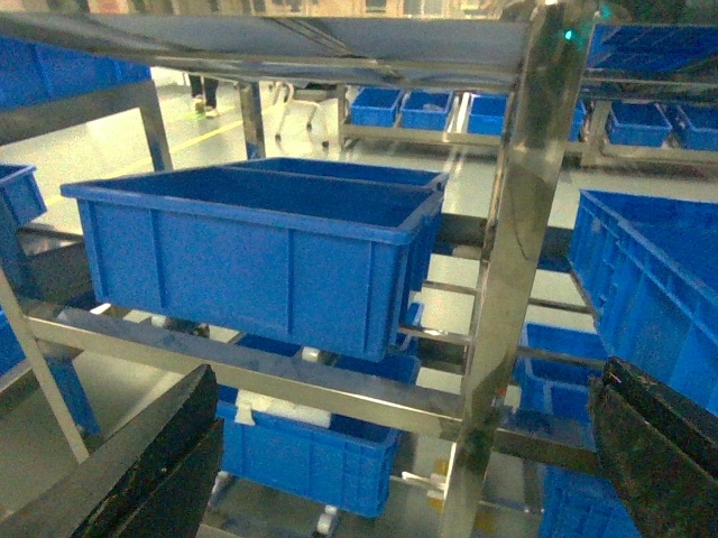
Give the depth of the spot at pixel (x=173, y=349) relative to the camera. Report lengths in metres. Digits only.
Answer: 0.581
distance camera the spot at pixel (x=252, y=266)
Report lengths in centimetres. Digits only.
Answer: 55.6
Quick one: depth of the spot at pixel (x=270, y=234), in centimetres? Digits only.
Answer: 53.1
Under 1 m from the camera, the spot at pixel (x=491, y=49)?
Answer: Yes
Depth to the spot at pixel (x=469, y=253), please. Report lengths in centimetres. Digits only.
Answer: 117.1
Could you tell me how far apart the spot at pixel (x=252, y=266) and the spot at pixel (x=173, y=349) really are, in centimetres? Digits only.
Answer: 15.4
